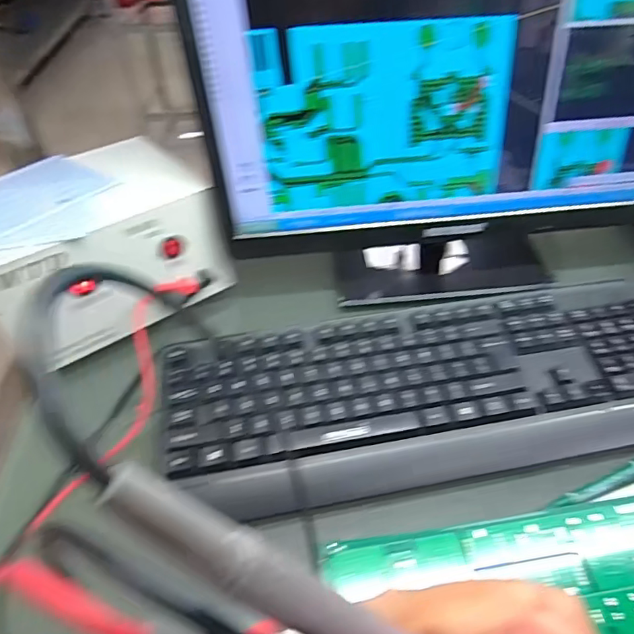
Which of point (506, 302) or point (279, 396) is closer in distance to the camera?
point (279, 396)

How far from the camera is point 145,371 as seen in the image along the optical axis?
449 millimetres

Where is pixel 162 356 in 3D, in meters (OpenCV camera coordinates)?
(-0.127, 0.033, 0.446)

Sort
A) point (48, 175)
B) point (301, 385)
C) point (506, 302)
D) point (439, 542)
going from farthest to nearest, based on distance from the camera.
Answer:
point (48, 175)
point (506, 302)
point (301, 385)
point (439, 542)

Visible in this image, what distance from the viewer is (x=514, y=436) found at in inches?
15.08

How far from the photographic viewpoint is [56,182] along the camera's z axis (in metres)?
0.511

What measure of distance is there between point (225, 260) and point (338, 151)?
0.503 ft

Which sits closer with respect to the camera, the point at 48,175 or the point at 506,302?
the point at 506,302

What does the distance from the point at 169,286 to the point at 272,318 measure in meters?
0.105

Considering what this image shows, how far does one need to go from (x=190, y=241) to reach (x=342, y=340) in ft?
0.570

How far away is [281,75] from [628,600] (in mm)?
425

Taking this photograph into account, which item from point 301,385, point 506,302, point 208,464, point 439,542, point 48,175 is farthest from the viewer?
point 48,175

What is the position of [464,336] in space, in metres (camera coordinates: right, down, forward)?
(0.127, 0.017, 0.441)

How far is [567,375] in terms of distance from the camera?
1.357 ft

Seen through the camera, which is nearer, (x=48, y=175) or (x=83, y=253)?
(x=83, y=253)

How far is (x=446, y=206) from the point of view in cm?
49.6

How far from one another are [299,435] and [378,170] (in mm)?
244

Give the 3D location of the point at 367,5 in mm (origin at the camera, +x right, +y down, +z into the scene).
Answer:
(89, -527, 906)

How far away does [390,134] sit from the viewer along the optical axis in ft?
1.485

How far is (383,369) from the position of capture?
0.423 metres

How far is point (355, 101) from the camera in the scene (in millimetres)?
437

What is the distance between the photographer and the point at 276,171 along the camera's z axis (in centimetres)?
46.9

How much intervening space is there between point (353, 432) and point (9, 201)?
364 millimetres
